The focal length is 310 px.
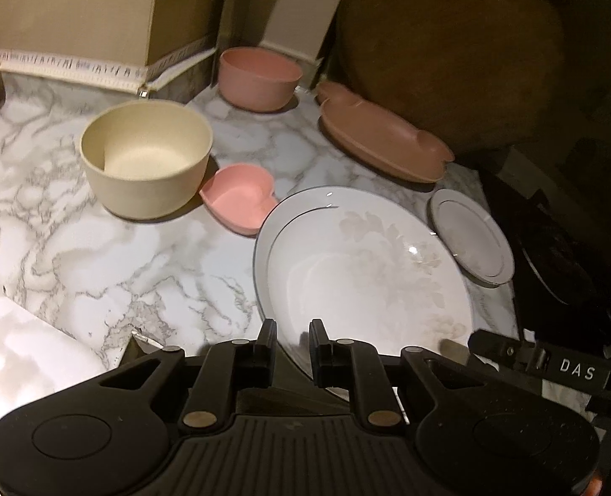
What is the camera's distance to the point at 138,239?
223 mm

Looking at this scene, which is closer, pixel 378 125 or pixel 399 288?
pixel 399 288

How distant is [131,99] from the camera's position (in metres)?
0.262

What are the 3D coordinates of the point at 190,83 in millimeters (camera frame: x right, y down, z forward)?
(-141, -206, 336)

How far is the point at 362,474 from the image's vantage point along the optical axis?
4.4 centimetres

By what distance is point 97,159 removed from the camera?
0.747 feet

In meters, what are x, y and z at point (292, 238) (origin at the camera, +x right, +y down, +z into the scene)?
(-0.011, -0.008, 0.270)

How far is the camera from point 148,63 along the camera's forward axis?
24.9 centimetres

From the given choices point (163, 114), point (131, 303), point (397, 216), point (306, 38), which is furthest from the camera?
point (306, 38)

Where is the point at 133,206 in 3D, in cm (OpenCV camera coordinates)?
(-12.9, -3.2, 21.1)

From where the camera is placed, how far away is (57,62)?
0.238 meters

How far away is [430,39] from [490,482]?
484 mm

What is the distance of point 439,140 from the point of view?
47.0 cm

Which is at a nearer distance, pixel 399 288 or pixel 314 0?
pixel 399 288

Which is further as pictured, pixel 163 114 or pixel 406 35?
pixel 406 35

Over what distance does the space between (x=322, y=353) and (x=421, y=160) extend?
0.415 meters

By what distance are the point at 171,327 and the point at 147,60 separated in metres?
0.255

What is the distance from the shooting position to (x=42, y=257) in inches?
7.12

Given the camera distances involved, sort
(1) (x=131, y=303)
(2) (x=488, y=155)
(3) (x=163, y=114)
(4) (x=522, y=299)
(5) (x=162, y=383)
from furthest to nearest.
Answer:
(2) (x=488, y=155)
(4) (x=522, y=299)
(3) (x=163, y=114)
(1) (x=131, y=303)
(5) (x=162, y=383)

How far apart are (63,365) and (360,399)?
193 mm

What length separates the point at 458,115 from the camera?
1.419 feet

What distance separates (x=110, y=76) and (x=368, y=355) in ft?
1.156

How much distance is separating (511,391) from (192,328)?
0.631 ft
